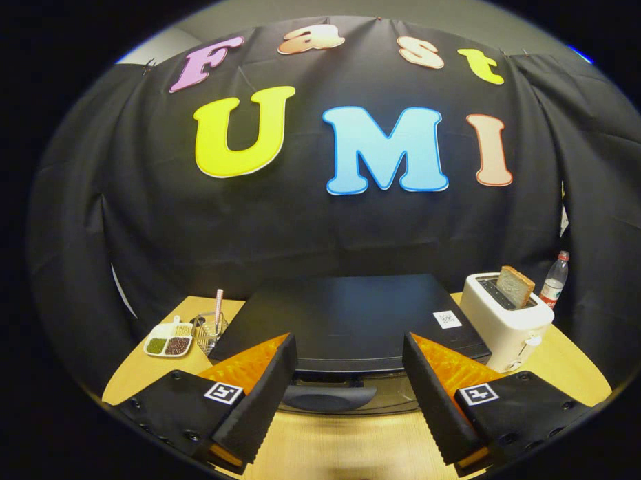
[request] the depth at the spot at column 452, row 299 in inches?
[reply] 10.9
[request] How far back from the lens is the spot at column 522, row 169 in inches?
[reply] 21.1
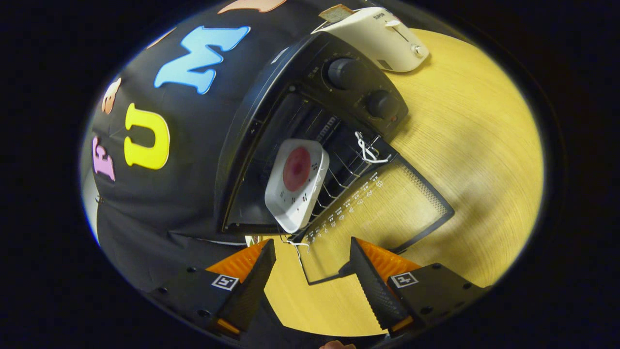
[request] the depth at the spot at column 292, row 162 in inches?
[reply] 10.6
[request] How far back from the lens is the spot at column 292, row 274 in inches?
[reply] 12.9
